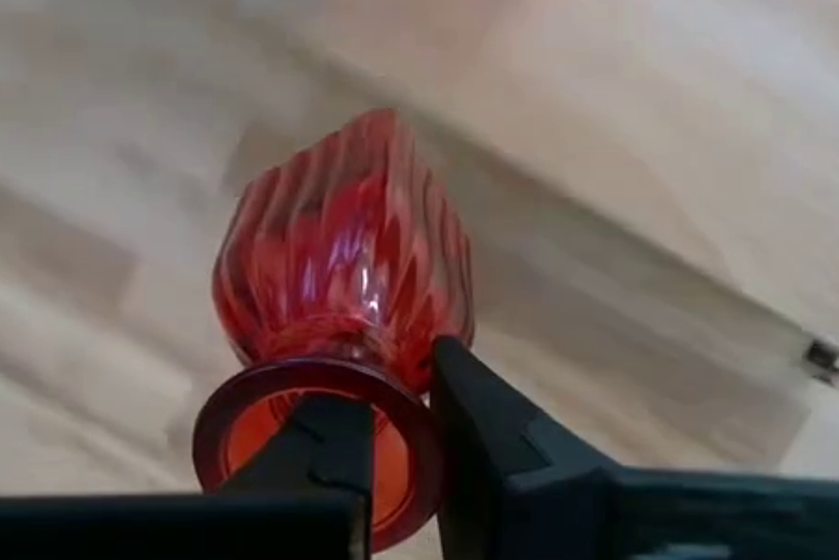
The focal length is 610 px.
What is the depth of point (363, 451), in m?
0.07
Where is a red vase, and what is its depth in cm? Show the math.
Position in the image: (345, 257)
Edge pixels: (215, 296), (432, 340)
Apparent size = √((432 - 215)² + (340 - 296)²) = 221 px
Actual size ≈ 4.2 cm
Depth = focal length · actual size / apparent size = 610 · 4.2 / 221 = 11.6 cm
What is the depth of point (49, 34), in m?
0.28
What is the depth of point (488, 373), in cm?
8.9
